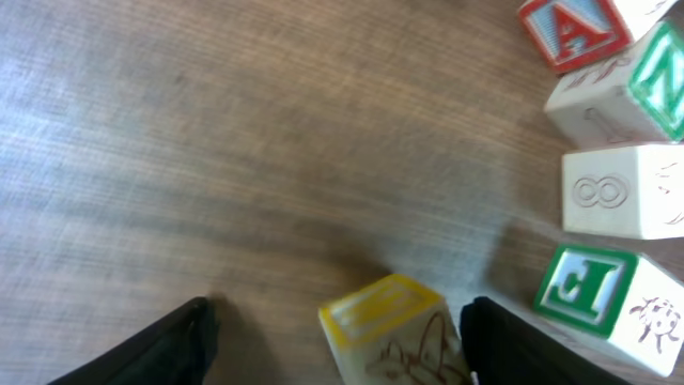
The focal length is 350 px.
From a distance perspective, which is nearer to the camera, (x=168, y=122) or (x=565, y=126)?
(x=168, y=122)

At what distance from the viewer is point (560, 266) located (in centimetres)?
12.9

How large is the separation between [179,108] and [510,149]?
115mm

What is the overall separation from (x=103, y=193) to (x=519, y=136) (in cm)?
14.0

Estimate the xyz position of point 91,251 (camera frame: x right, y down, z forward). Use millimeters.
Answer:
(-67, 16, 92)

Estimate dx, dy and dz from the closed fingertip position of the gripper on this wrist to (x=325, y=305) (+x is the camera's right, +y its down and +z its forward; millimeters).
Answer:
(-4, 2, 14)

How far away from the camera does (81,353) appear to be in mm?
91

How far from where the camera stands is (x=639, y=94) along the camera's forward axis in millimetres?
108

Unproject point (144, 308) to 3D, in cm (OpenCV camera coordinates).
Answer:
(-5.5, 3.2, 9.5)

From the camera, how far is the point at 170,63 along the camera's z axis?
0.098 metres

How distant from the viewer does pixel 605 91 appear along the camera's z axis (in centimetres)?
11.2

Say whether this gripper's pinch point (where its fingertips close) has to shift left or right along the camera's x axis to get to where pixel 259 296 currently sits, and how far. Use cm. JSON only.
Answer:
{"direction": "left", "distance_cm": 2.4}

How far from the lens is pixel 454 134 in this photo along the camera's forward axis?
12.4 cm

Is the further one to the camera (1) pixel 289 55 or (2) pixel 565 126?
(2) pixel 565 126

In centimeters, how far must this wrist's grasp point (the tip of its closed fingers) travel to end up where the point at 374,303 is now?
1.2

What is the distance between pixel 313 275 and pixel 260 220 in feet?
0.078

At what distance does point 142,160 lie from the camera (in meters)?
0.096

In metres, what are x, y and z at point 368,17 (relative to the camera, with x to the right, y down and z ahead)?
(0.009, -0.058, 0.115)

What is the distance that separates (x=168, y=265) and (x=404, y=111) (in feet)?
0.288

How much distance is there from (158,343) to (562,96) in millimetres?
148

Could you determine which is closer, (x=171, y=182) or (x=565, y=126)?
(x=171, y=182)

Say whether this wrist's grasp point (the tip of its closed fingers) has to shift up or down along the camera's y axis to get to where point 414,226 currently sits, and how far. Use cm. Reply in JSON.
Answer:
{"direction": "up", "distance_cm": 2.2}

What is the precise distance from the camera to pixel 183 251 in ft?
0.323

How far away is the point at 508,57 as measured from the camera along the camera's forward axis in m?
0.131

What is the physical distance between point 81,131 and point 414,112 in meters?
0.099
